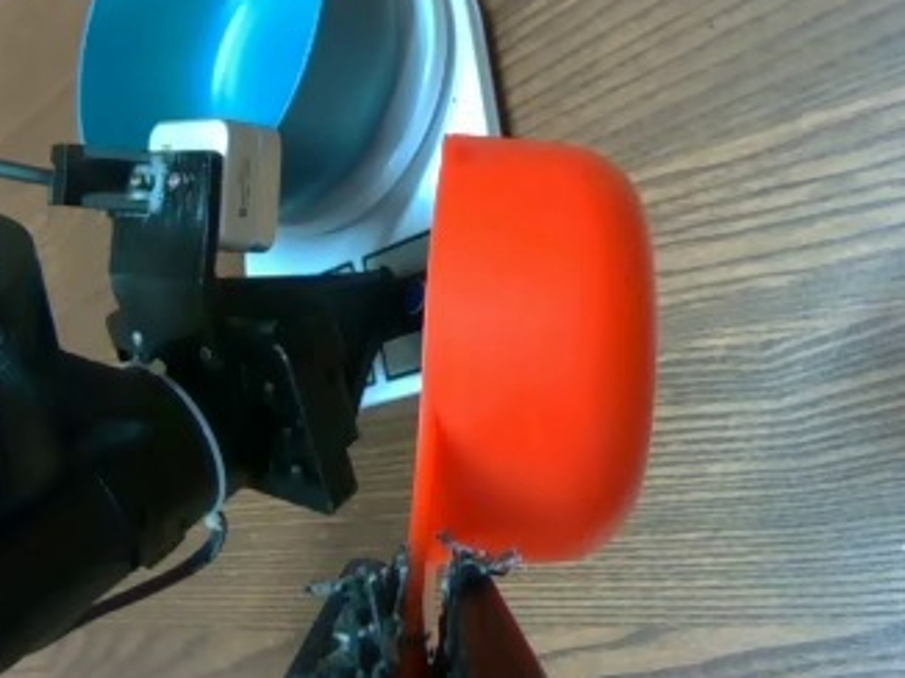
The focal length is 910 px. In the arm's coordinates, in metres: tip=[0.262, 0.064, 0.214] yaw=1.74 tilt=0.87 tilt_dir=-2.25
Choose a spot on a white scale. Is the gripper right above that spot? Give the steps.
White scale: at (365, 229)
Spot straight below the gripper: (901, 510)
Error right in the image: about -0.201 m
Error up in the image: about 0.110 m
Image right, in the arm's axes = (cos(yaw), sin(yaw)) = (cos(1.74), sin(1.74)) = (-0.168, 0.986)
Image up, in the arm's axes = (-sin(yaw), cos(yaw)) = (-0.986, -0.168)
Move = error right * image right + error up * image up = -0.201 * (-0.168, 0.986) + 0.110 * (-0.986, -0.168) = (-0.075, -0.217) m
New position = tip + move = (0.262, 0.064) + (-0.075, -0.217) = (0.187, -0.153) m
Length of the move = sqrt((-0.075)^2 + (-0.217)^2) = 0.230 m
Lined up (within 0.02 m)? 0.230 >= 0.02, so no
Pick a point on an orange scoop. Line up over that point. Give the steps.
Orange scoop: at (542, 298)
Spot straight below the gripper: (901, 510)
Error right in the image: about 0.012 m, after correcting for the viewing angle (in raw pixels, the point is left of the landing spot)
Error up in the image: about 0.033 m
Image right, in the arm's axes = (cos(yaw), sin(yaw)) = (cos(1.74), sin(1.74)) = (-0.168, 0.986)
Image up, in the arm's axes = (-sin(yaw), cos(yaw)) = (-0.986, -0.168)
Move = error right * image right + error up * image up = 0.012 * (-0.168, 0.986) + 0.033 * (-0.986, -0.168) = (-0.035, 0.006) m
New position = tip + move = (0.262, 0.064) + (-0.035, 0.006) = (0.227, 0.070) m
Length of the move = sqrt((-0.035)^2 + 0.006^2) = 0.036 m
Lined up before the move (within 0.02 m)? 0.036 >= 0.02, so no
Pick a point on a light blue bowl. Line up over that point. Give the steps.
Light blue bowl: at (240, 31)
Spot straight below the gripper: (901, 510)
Error right in the image: about -0.270 m
Error up in the image: about 0.215 m
Image right, in the arm's axes = (cos(yaw), sin(yaw)) = (cos(1.74), sin(1.74)) = (-0.168, 0.986)
Image up, in the arm's axes = (-sin(yaw), cos(yaw)) = (-0.986, -0.168)
Move = error right * image right + error up * image up = -0.270 * (-0.168, 0.986) + 0.215 * (-0.986, -0.168) = (-0.167, -0.302) m
New position = tip + move = (0.262, 0.064) + (-0.167, -0.302) = (0.095, -0.238) m
Length of the move = sqrt((-0.167)^2 + (-0.302)^2) = 0.345 m
Lined up before the move (within 0.02 m)? 0.345 >= 0.02, so no
